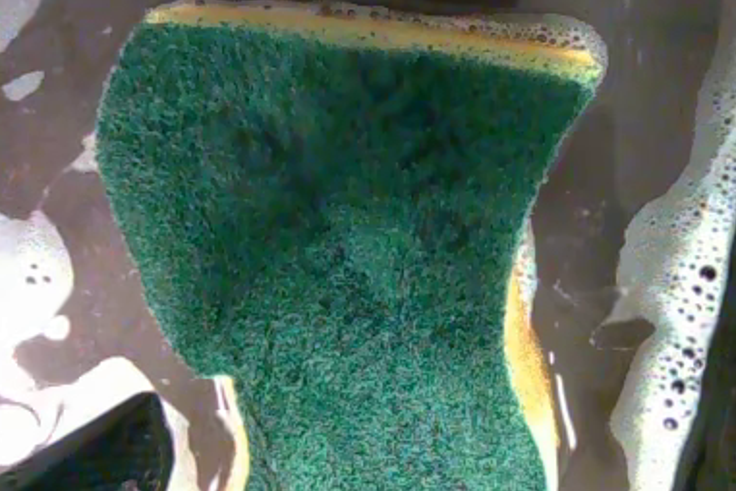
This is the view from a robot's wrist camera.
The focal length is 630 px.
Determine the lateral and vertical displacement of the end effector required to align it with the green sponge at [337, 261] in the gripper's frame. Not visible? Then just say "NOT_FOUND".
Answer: left: 1.6cm, up: 2.3cm
